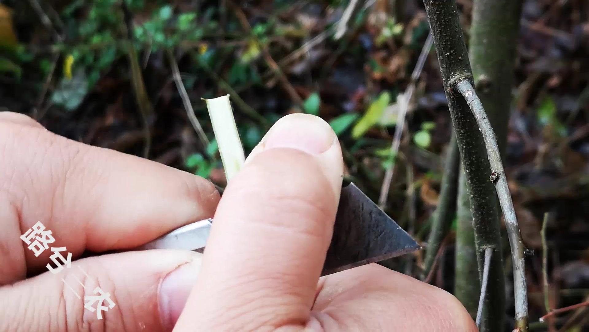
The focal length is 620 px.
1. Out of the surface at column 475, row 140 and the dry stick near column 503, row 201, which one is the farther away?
the surface at column 475, row 140
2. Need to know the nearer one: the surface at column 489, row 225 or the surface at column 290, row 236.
the surface at column 290, row 236
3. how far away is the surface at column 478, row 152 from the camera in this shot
approx. 296 mm
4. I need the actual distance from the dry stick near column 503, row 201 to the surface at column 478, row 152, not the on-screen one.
approx. 69 mm
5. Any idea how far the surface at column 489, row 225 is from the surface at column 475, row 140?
approx. 47 mm
